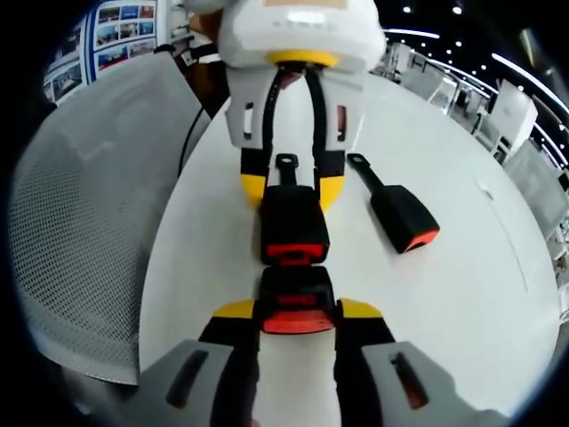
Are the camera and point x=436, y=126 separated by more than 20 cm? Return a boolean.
true
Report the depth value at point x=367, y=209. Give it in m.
0.195 m
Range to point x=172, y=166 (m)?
0.228 m
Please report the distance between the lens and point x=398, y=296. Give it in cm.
13.6 cm
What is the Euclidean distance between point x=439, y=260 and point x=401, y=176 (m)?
0.137 m
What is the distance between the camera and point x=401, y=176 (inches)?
9.5 in
